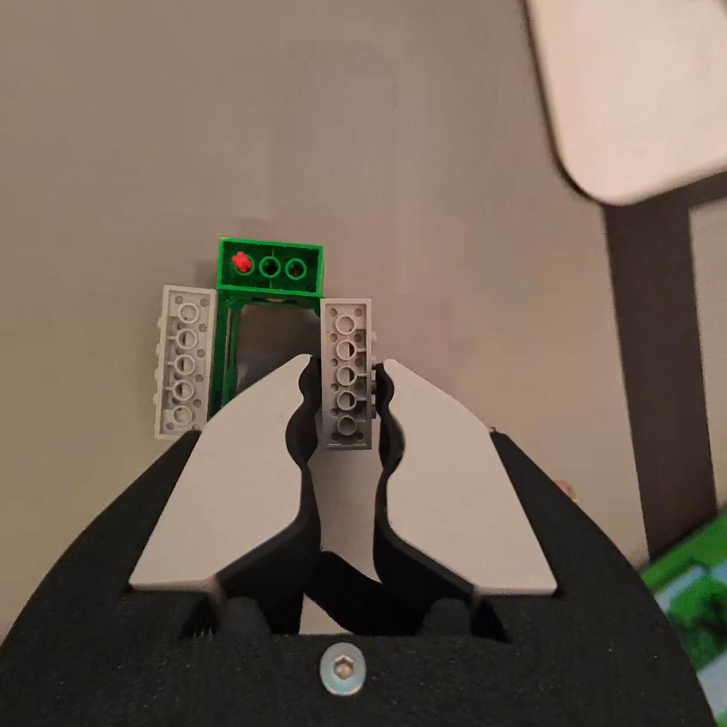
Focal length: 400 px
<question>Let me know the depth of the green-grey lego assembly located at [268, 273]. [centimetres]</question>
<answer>It's about 13.2 centimetres away.</answer>
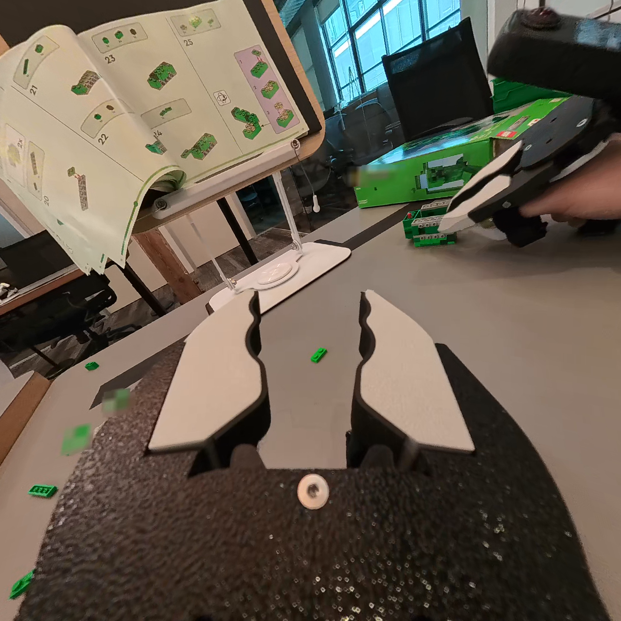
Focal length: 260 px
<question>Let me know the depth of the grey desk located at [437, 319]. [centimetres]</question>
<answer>It's about 23.0 centimetres away.</answer>
